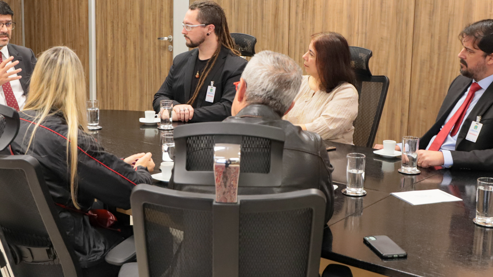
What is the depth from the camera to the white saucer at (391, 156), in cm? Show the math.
Edge pixels: (372, 152), (401, 154)
Physical size parallel to the image plane: about 13.7 cm
Apparent size = sqrt((401 - 372)^2 + (154 - 152)^2) = 29 px
Focal length: about 620 px
Depth = focal length * physical size / apparent size = 620 * 13.7 / 29 = 292.9 cm
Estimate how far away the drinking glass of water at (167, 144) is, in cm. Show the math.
Edge pixels: (166, 131), (169, 161)
Physical size parallel to the image plane: about 13.5 cm
Apparent size = sqrt((169 - 166)^2 + (161 - 131)^2) = 30 px
Depth = focal length * physical size / apparent size = 620 * 13.5 / 30 = 279.0 cm
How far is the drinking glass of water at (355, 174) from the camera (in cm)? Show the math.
Edge pixels: (354, 152), (353, 196)
Physical size parallel to the image plane: about 16.6 cm
Apparent size = sqrt((354 - 353)^2 + (196 - 152)^2) = 44 px
Depth = focal length * physical size / apparent size = 620 * 16.6 / 44 = 233.9 cm
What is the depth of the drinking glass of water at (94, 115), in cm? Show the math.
Edge pixels: (92, 100), (94, 130)
Physical size parallel to the image plane: about 16.7 cm
Apparent size = sqrt((94 - 92)^2 + (130 - 100)^2) = 30 px
Depth = focal length * physical size / apparent size = 620 * 16.7 / 30 = 345.1 cm
